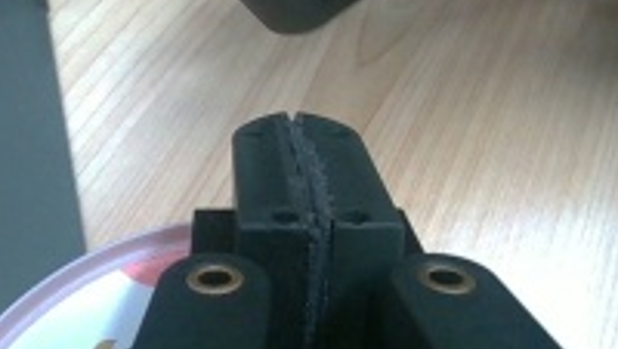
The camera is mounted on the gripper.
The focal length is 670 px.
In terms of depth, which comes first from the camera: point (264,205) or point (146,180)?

Point (264,205).

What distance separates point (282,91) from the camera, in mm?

212mm.

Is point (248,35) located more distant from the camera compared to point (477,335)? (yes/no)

Yes.

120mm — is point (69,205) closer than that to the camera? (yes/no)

No.

